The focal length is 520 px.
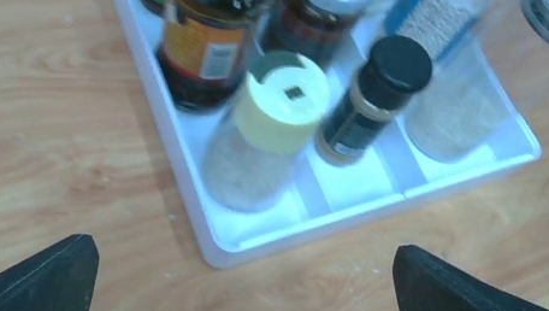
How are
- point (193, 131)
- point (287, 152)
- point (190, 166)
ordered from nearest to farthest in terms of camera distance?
1. point (287, 152)
2. point (190, 166)
3. point (193, 131)

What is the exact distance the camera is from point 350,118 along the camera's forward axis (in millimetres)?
347

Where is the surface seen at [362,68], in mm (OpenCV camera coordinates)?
(53, -52, 320)

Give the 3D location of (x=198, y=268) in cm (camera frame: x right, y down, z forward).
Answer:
(-5.0, 7.3, 33.2)

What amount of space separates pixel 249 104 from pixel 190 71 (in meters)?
0.080

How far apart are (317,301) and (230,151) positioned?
0.120 meters

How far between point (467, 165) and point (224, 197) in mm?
210

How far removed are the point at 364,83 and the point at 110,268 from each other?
0.193 meters

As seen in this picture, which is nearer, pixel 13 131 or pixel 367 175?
pixel 13 131

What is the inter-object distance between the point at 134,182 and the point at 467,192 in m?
0.261

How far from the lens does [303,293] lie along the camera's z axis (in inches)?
13.58

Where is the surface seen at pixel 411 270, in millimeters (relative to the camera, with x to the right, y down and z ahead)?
(35, 30, 135)

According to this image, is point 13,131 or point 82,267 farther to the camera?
point 13,131

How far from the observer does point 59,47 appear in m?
0.377

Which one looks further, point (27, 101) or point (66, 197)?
point (27, 101)

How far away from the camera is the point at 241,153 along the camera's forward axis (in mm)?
300

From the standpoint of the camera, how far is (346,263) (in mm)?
364

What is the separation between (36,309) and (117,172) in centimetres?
24.8

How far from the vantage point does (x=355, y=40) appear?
45.0 cm

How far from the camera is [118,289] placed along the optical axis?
1.023 feet

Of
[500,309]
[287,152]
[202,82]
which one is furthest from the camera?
[202,82]

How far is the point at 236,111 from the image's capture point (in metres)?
0.287

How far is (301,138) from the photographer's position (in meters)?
0.281
